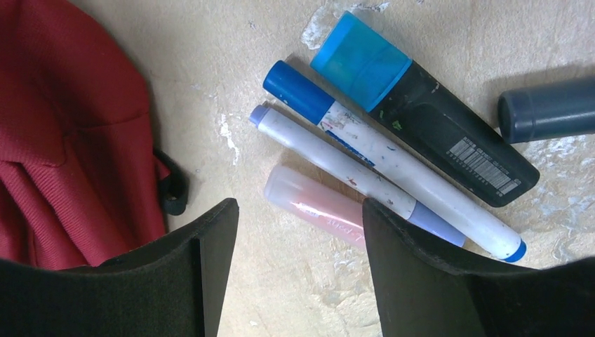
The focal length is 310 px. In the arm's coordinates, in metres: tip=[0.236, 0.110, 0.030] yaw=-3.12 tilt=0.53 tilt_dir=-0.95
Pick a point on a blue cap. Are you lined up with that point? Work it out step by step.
Blue cap: at (363, 62)
Spot straight below the gripper: (303, 198)
Error right in the picture ≈ 0.024 m
Error up in the picture ≈ 0.066 m
Picture right, in the arm's axes = (cos(yaw), sin(yaw)) = (cos(-3.12), sin(-3.12)) = (-1.000, -0.022)
Picture up, in the arm's axes = (-sin(yaw), cos(yaw)) = (0.022, -1.000)
Move = error right × picture right + error up × picture up = 0.024 × (-1.000, -0.022) + 0.066 × (0.022, -1.000) = (-0.023, -0.067) m
Goal = tip + move = (0.236, 0.110) + (-0.023, -0.067) = (0.213, 0.043) m
Distance to move = √((-0.023)² + (-0.067)²) = 0.071 m
Lined up (within 0.02 m)? 0.071 ≥ 0.02, so no
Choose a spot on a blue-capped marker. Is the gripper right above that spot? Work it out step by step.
Blue-capped marker: at (393, 165)
Spot straight below the gripper: (303, 198)
Error right in the picture ≈ 0.041 m
Error up in the picture ≈ 0.023 m
Picture right, in the arm's axes = (cos(yaw), sin(yaw)) = (cos(-3.12), sin(-3.12)) = (-1.000, -0.022)
Picture up, in the arm's axes = (-sin(yaw), cos(yaw)) = (0.022, -1.000)
Move = error right × picture right + error up × picture up = 0.041 × (-1.000, -0.022) + 0.023 × (0.022, -1.000) = (-0.040, -0.024) m
Goal = tip + move = (0.236, 0.110) + (-0.040, -0.024) = (0.196, 0.086) m
Distance to move = √((-0.040)² + (-0.024)²) = 0.047 m
Lined up (within 0.02 m)? 0.047 ≥ 0.02, so no
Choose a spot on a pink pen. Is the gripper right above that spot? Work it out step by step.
Pink pen: at (323, 208)
Spot straight below the gripper: (303, 198)
Error right in the picture ≈ 0.010 m
Error up in the picture ≈ -0.004 m
Picture right, in the arm's axes = (cos(yaw), sin(yaw)) = (cos(-3.12), sin(-3.12)) = (-1.000, -0.022)
Picture up, in the arm's axes = (-sin(yaw), cos(yaw)) = (0.022, -1.000)
Move = error right × picture right + error up × picture up = 0.010 × (-1.000, -0.022) + (-0.004) × (0.022, -1.000) = (-0.010, 0.004) m
Goal = tip + move = (0.236, 0.110) + (-0.010, 0.004) = (0.226, 0.114) m
Distance to move = √((-0.010)² + 0.004²) = 0.011 m
Lined up (within 0.02 m)? 0.011 < 0.02, so yes
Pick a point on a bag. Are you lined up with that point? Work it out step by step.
Bag: at (64, 140)
Spot straight below the gripper: (303, 198)
Error right in the picture ≈ -0.100 m
Error up in the picture ≈ 0.034 m
Picture right, in the arm's axes = (cos(yaw), sin(yaw)) = (cos(-3.12), sin(-3.12)) = (-1.000, -0.022)
Picture up, in the arm's axes = (-sin(yaw), cos(yaw)) = (0.022, -1.000)
Move = error right × picture right + error up × picture up = -0.100 × (-1.000, -0.022) + 0.034 × (0.022, -1.000) = (0.101, -0.032) m
Goal = tip + move = (0.236, 0.110) + (0.101, -0.032) = (0.337, 0.078) m
Distance to move = √(0.101² + (-0.032)²) = 0.106 m
Lined up (within 0.02 m)? 0.106 ≥ 0.02, so no
